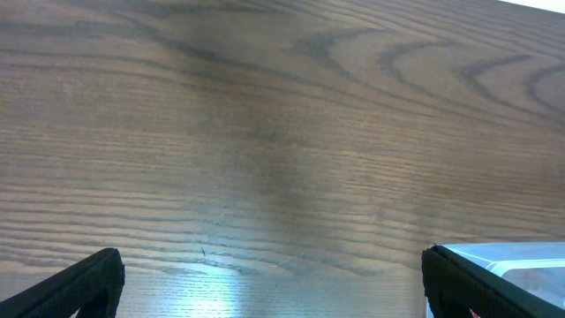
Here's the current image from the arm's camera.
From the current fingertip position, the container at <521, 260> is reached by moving 30.8 cm right, 20.7 cm down and 20.4 cm forward.
